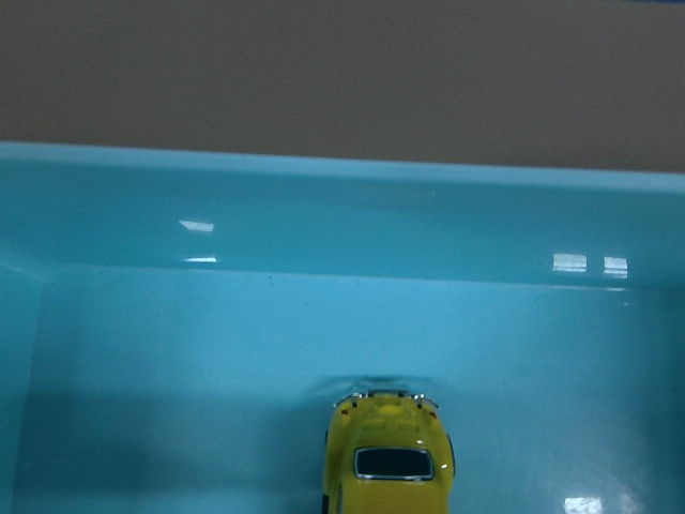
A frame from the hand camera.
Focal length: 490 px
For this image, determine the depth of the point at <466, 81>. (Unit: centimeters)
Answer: Approximately 23.3 cm.
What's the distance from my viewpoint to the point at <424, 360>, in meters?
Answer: Approximately 0.212 m.
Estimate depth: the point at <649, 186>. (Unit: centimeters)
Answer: It's 12.8 cm away.
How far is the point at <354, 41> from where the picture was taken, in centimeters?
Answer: Estimated at 23.6 cm.
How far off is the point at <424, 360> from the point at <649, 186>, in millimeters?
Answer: That's roughly 115 mm.
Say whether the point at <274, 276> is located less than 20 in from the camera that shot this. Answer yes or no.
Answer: Yes
